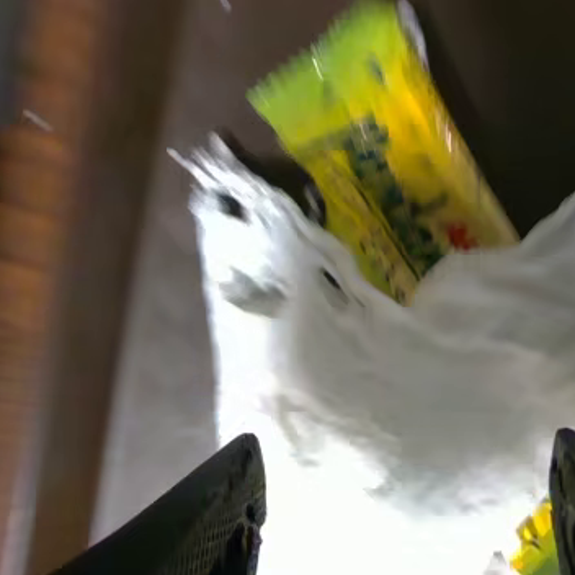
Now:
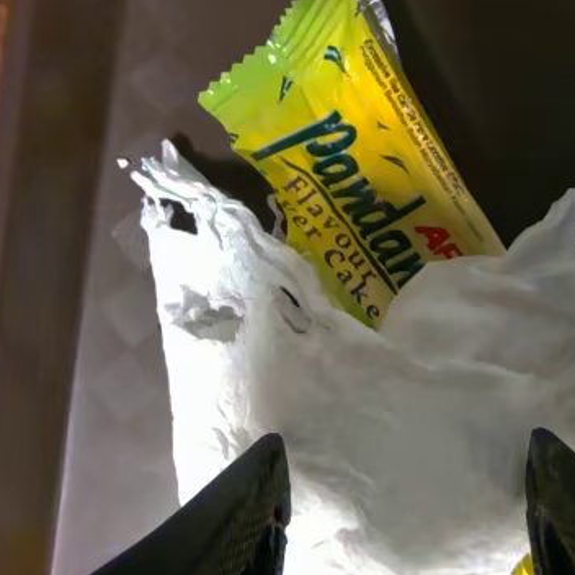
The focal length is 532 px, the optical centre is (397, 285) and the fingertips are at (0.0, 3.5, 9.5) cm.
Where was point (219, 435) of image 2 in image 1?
[261, 399]
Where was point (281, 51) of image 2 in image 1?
[325, 60]
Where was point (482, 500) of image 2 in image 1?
[494, 463]
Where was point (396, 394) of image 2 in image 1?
[421, 366]
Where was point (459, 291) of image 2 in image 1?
[476, 279]
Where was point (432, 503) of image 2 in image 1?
[450, 463]
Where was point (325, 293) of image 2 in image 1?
[361, 275]
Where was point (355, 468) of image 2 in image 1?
[383, 429]
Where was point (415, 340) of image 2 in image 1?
[439, 319]
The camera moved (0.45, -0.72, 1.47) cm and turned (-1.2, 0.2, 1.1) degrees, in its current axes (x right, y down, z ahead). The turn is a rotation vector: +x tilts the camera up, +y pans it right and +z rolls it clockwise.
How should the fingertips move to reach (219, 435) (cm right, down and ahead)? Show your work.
In image 1: (261, 399)
Lens distortion: small
With the camera's turn undone = (261, 399) rotated by (1.2, -0.2, -1.1) degrees = (262, 390)
Parallax in y = 390 - 435 = -45 px
Pixels from centre = 390 - 285 = 105 px
Depth = (focal length · move down - pixels from centre · move ahead) / parallax = (532 · (-0.72) - 105 · 1.47) / (-45) = (-383.04 - 154.35) / (-45) = -537.39 / (-45) = 11.9 cm
Right of the camera = (x - centre x) · depth / focal length = (219 - 397) · 11.9 / 532 = -4.0 cm
Down from the camera = (y - centre y) · depth / focal length = (435 - 285) · 11.9 / 532 = 3.4 cm
From the fingertips = (right, down, depth) - fingertips = (-4.0, 3.4, 11.9) - (0.0, 3.5, 9.5) = (-4.0, -0.1, 2.4) cm
Is that point where the fingertips would close? no
